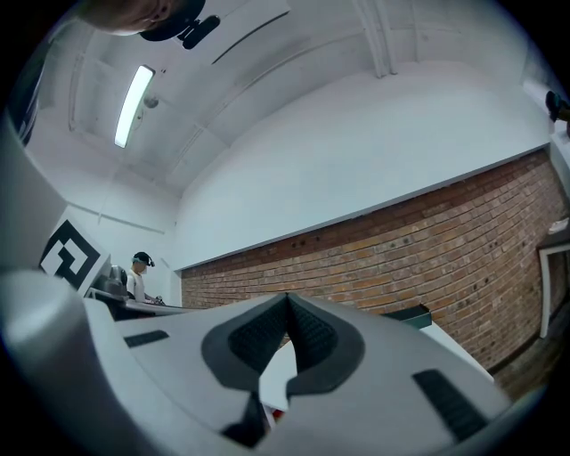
Prompt: Is it more than 0.7 m from the camera to the surface at (325, 161)? (Y/N)
Response: Y

Prompt: Is it more than 2.8 m from the camera to the surface at (234, 285)? (Y/N)
Response: N

Prompt: Is it more than 0.5 m from the camera to the surface at (366, 209)? (Y/N)
Response: Y

Prompt: Is it more than 2 m from the camera to the surface at (253, 191)? (Y/N)
Response: N

Prompt: Is it more than 4 m from the camera to the surface at (173, 147)? (Y/N)
Response: N

Prompt: Is it more than 0.3 m from the camera to the surface at (396, 161)? (Y/N)
Response: Y

